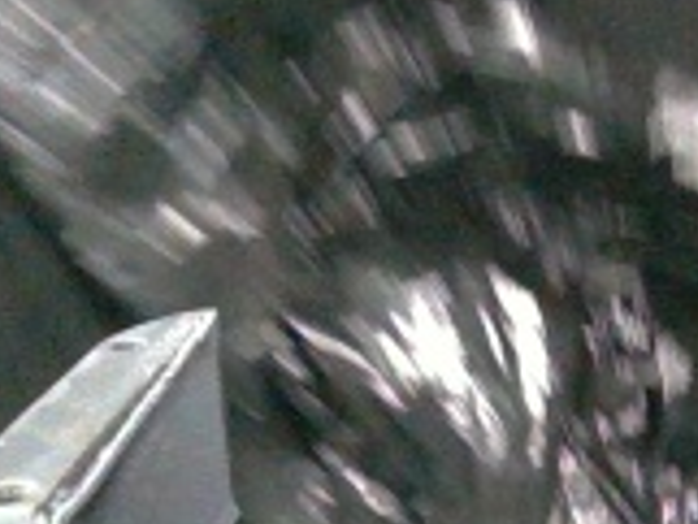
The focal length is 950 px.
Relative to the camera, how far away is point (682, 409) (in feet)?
0.39

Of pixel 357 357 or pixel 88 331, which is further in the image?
pixel 357 357

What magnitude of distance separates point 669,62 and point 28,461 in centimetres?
6.8

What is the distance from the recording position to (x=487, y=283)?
118mm

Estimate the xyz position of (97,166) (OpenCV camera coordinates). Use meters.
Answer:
(-0.023, -0.009, 0.094)

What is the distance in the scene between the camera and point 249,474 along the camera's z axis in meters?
0.12

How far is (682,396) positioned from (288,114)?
0.204 ft

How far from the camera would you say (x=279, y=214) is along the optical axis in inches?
4.22

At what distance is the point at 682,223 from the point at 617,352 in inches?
0.79

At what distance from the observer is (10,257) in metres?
0.09

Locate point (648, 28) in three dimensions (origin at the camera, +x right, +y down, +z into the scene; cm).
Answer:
(2.9, -2.3, 8.8)

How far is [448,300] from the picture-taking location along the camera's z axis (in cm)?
11.8

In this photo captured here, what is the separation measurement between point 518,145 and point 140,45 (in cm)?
4.4

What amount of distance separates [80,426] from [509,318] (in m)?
0.06

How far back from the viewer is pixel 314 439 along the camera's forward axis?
12.2cm

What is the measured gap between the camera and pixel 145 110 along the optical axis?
9.2cm

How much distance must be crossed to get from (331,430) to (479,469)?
0.02 meters

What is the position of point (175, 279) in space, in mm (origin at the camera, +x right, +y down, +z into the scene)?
(-17, 2, 98)

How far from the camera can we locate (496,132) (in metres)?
0.11
